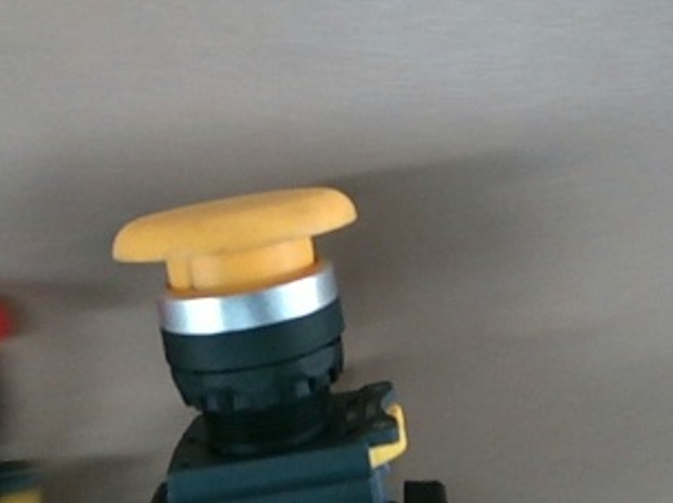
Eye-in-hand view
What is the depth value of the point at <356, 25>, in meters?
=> Around 0.165 m.
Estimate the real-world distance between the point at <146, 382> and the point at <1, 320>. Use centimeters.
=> Roughly 3.2 cm.
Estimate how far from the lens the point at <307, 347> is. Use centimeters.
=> It's about 13.4 cm away.
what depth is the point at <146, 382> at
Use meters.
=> Estimated at 0.181 m.
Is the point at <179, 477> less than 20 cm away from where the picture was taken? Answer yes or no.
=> yes
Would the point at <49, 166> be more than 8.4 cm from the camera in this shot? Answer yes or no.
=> yes
